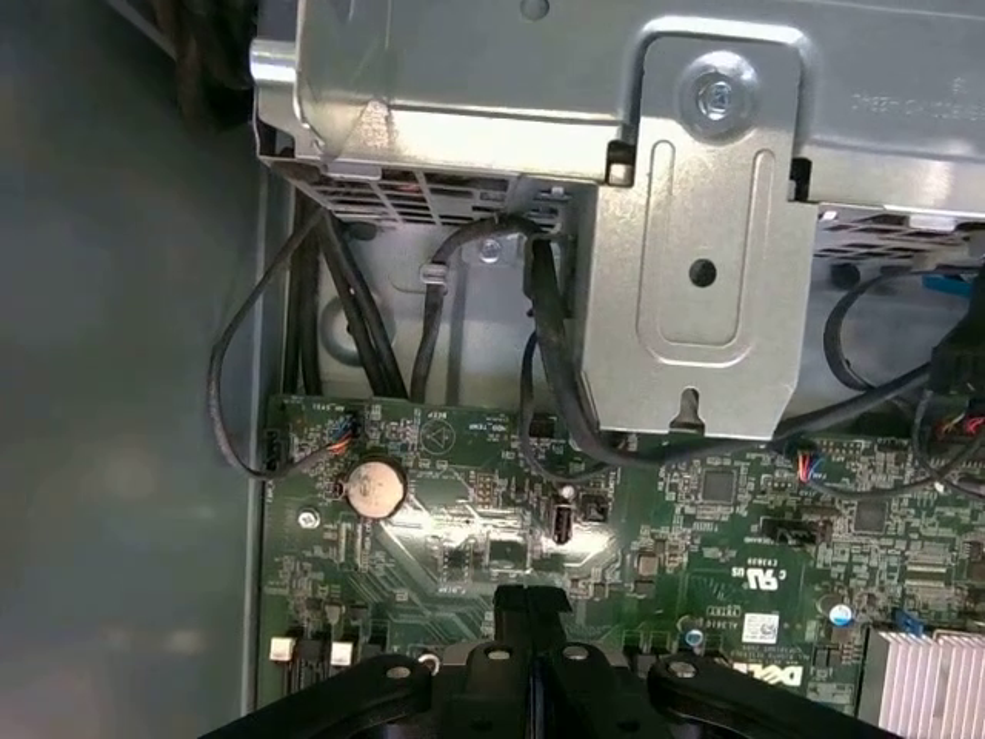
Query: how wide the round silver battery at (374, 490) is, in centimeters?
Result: 2.1
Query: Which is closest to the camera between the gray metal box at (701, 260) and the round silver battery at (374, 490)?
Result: gray metal box
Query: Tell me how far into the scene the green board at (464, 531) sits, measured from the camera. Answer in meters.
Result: 0.223
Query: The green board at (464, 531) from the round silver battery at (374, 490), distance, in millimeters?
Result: 36
